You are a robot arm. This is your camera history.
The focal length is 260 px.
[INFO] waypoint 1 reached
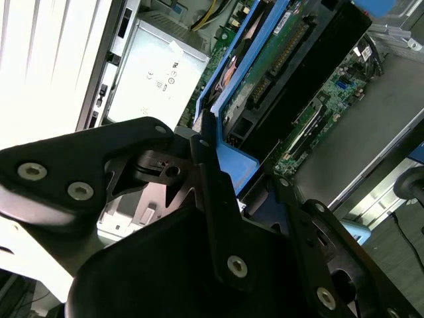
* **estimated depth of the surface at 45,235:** 2.6 inches
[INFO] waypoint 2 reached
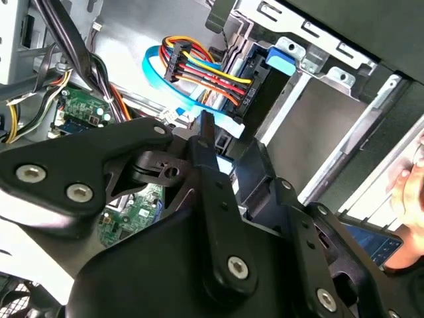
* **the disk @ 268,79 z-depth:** 6.2 inches
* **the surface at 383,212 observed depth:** 15.7 inches
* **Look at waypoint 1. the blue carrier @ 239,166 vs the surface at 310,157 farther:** the surface at 310,157
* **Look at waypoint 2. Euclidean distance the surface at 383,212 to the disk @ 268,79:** 14.1 inches
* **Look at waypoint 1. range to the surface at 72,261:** 2.5 inches
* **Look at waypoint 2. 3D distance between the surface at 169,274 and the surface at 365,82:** 5.7 inches
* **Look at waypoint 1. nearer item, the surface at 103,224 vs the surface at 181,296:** the surface at 181,296
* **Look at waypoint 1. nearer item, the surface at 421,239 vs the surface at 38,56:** the surface at 38,56
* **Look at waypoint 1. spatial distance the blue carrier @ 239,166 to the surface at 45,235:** 3.4 inches
